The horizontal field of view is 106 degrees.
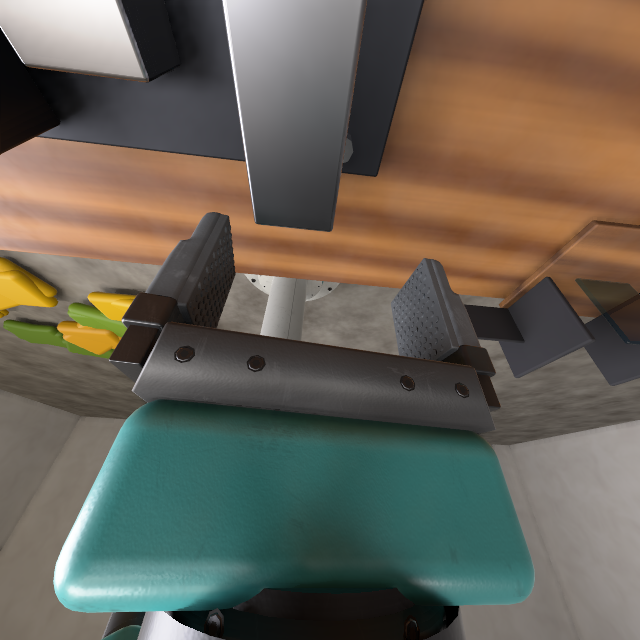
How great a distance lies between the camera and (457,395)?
0.231ft

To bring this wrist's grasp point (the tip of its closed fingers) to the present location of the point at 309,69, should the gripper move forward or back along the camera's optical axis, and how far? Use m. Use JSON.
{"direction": "back", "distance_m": 0.054}

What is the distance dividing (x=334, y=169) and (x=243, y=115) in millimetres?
37

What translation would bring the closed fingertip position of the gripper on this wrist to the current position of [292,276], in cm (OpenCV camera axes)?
(-3.5, -2.3, 15.6)

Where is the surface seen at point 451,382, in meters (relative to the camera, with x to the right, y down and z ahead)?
(0.040, 0.019, 0.072)

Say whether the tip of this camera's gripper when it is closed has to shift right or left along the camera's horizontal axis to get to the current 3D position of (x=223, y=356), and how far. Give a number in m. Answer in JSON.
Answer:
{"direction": "left", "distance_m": 0.027}

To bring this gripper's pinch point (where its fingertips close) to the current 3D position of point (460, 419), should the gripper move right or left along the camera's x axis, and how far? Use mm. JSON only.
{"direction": "right", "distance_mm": 37}

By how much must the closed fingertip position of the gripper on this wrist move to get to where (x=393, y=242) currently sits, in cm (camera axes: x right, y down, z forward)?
(7.2, -4.9, 11.1)

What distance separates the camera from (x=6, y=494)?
367.3 cm

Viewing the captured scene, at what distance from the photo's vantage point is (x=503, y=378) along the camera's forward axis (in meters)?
2.335

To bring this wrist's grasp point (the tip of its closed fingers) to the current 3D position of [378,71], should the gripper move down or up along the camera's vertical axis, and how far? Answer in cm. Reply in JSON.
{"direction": "up", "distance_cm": 10.7}

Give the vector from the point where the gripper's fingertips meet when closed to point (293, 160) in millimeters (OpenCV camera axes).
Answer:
(-13, -35, -33)

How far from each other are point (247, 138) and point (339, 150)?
0.035 metres

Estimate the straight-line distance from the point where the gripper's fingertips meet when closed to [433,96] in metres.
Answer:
0.134

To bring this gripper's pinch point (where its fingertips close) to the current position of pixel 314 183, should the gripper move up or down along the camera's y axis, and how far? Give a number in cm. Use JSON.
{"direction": "up", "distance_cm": 3.0}

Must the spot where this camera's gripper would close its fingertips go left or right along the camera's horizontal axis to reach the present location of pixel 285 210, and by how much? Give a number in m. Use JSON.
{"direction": "left", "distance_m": 0.018}

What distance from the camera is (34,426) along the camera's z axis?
3977 mm

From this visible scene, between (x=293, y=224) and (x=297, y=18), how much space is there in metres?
0.064

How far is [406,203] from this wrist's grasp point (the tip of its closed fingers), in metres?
0.129

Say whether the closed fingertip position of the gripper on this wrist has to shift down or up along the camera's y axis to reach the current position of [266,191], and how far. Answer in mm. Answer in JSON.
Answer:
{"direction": "up", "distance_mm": 28}
